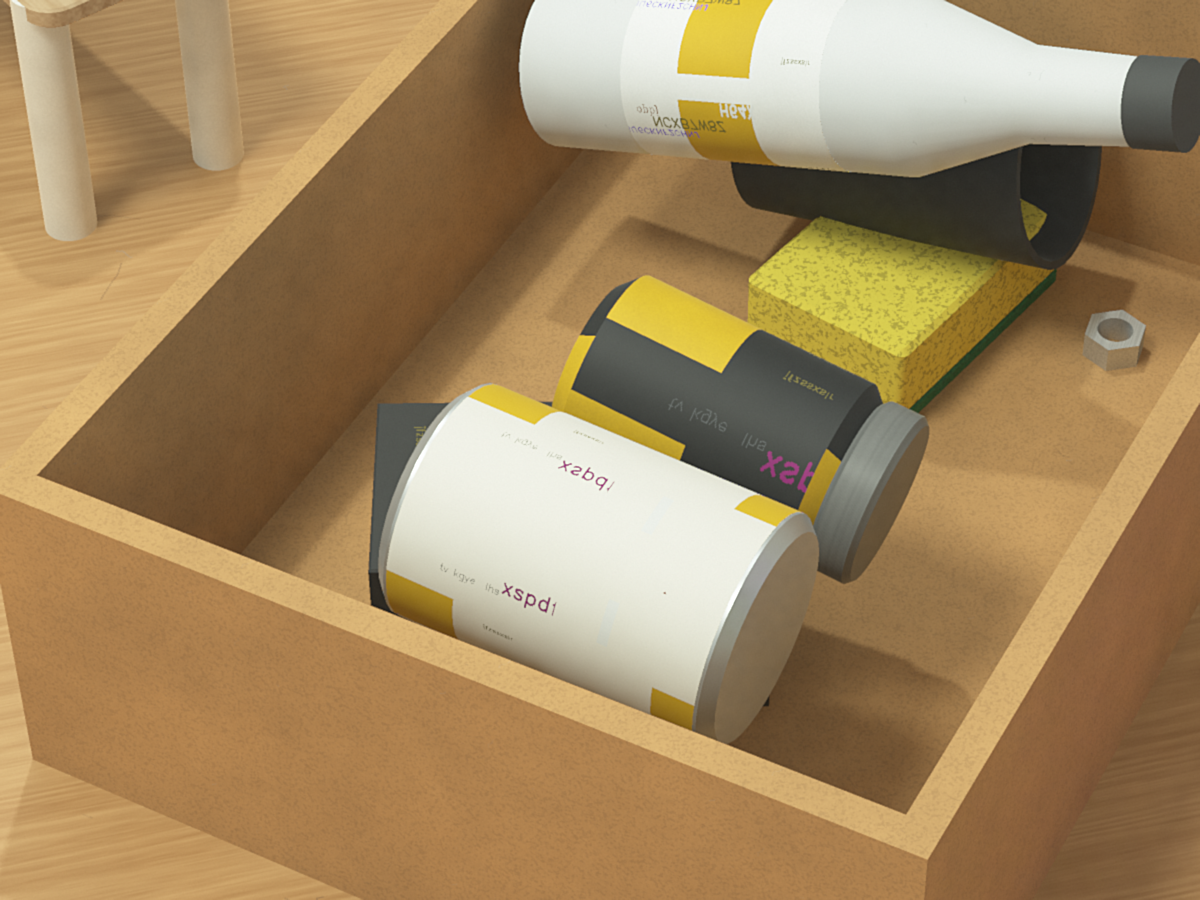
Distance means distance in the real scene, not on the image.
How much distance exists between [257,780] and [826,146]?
0.936 ft

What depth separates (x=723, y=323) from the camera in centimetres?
105.0

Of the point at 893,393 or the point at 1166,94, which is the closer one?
the point at 1166,94

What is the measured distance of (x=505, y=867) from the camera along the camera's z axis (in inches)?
39.24

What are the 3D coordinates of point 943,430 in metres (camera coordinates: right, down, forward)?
(0.118, -0.007, 1.187)

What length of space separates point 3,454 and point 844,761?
0.316 meters

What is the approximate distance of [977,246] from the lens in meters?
1.180

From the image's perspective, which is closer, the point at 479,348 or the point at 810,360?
the point at 810,360

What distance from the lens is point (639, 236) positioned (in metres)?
1.263

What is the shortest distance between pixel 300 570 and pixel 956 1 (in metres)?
0.312

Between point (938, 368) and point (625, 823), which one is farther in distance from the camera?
point (938, 368)

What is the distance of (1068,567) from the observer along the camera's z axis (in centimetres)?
97.6

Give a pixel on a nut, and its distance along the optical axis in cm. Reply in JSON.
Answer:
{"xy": [1114, 330], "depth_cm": 121.7}

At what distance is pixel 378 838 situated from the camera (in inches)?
40.13

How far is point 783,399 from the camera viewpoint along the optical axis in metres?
1.032

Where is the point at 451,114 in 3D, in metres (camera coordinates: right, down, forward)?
(-0.051, -0.115, 1.183)

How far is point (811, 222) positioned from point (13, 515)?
376 mm

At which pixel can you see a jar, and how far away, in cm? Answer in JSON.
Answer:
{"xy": [748, 414], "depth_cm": 103.0}

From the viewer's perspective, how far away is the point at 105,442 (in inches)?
40.86
